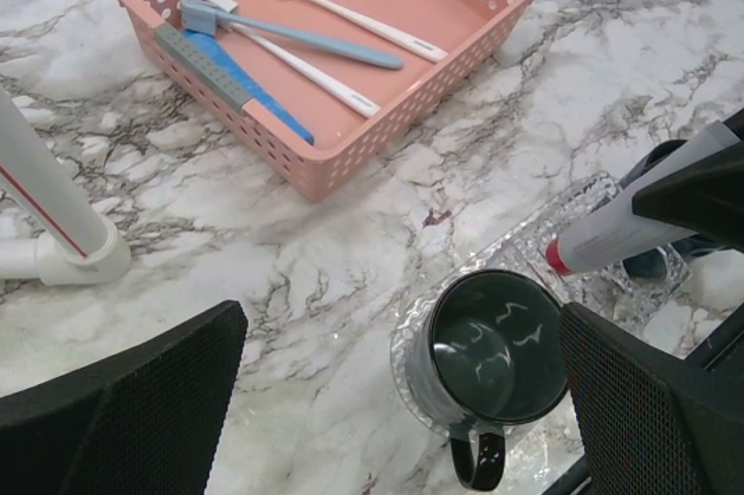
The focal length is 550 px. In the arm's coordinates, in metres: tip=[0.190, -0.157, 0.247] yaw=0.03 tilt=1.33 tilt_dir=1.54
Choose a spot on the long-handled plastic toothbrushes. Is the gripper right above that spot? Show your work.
Long-handled plastic toothbrushes: pixel (325, 43)
Going straight down, the gripper lands at: (329, 426)
Gap right in the picture: about -0.029 m
Gap up in the picture: about 0.305 m
Picture right, in the arm's axes = (cos(yaw), sin(yaw)) = (cos(0.03), sin(0.03)) = (1.000, 0.030)
Picture up, in the arm's axes = (-sin(yaw), cos(yaw)) = (-0.030, 1.000)
Move = gap right * picture right + gap up * picture up = -0.029 * (1.000, 0.030) + 0.305 * (-0.030, 1.000) = (-0.038, 0.304) m
Goal = tip + move = (0.190, -0.157) + (-0.038, 0.304) = (0.152, 0.147) m
Distance to move = sqrt((-0.038)^2 + 0.304^2) = 0.306 m
Lined up (within 0.02 m)? 0.306 >= 0.02, so no
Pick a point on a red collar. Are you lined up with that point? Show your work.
Red collar: pixel (557, 257)
Going straight down, the gripper lands at: (329, 426)
Gap right in the picture: about 0.131 m
Gap up in the picture: about 0.097 m
Picture right, in the arm's axes = (cos(yaw), sin(yaw)) = (cos(0.03), sin(0.03)) = (1.000, 0.030)
Picture up, in the arm's axes = (-sin(yaw), cos(yaw)) = (-0.030, 1.000)
Move = gap right * picture right + gap up * picture up = 0.131 * (1.000, 0.030) + 0.097 * (-0.030, 1.000) = (0.128, 0.101) m
Goal = tip + move = (0.190, -0.157) + (0.128, 0.101) = (0.318, -0.056) m
Distance to move = sqrt(0.128^2 + 0.101^2) = 0.163 m
Lined up (within 0.02 m)? 0.163 >= 0.02, so no
